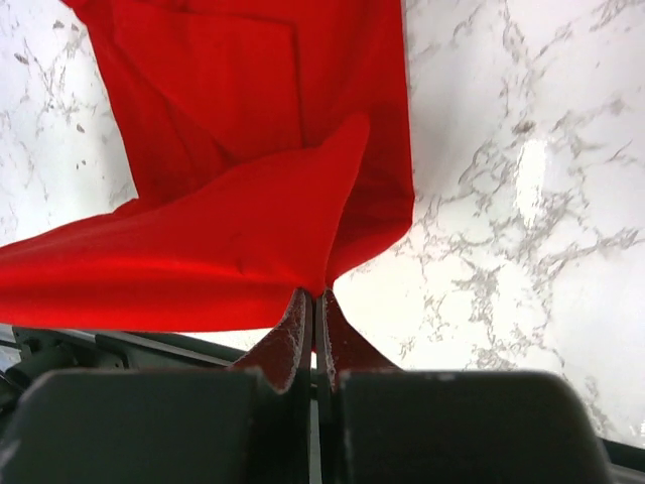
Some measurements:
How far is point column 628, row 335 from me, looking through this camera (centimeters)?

27.0 centimeters

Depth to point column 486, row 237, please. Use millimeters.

284 millimeters

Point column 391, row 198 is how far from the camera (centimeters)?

29.0 centimeters

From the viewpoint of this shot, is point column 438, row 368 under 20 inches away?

yep

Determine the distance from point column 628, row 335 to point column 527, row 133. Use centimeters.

15.7 centimeters

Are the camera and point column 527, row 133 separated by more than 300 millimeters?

nope

